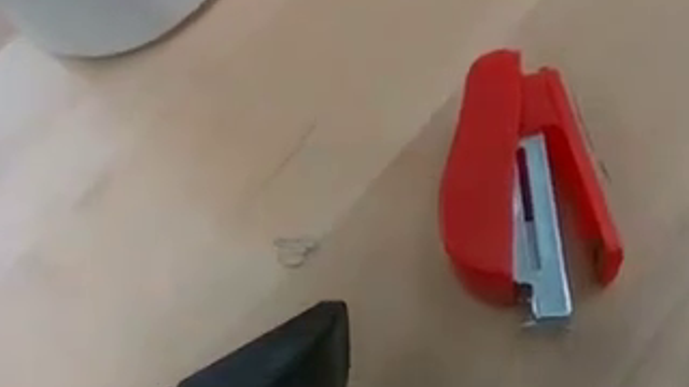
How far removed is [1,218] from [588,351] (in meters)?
0.104

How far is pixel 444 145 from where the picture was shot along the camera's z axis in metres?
0.115

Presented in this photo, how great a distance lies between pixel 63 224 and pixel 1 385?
2.8 cm

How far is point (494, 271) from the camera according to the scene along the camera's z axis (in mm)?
97

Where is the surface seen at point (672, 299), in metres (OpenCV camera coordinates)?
(0.048, 0.016, 0.096)

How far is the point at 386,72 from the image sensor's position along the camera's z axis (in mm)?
124

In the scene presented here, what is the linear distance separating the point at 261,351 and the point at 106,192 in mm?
56

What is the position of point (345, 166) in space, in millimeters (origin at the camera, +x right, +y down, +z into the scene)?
(1, -4, 119)

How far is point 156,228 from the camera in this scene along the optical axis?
126 millimetres

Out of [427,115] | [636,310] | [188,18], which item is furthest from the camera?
[188,18]

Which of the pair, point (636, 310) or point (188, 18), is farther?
point (188, 18)

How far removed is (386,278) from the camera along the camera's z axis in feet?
0.361

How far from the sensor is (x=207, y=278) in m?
0.119

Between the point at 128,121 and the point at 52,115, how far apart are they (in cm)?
1.6

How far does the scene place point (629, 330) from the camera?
96mm

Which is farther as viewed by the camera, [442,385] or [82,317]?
[82,317]

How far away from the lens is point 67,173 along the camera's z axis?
0.135 m

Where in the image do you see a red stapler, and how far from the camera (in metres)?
(524, 211), 0.103 metres
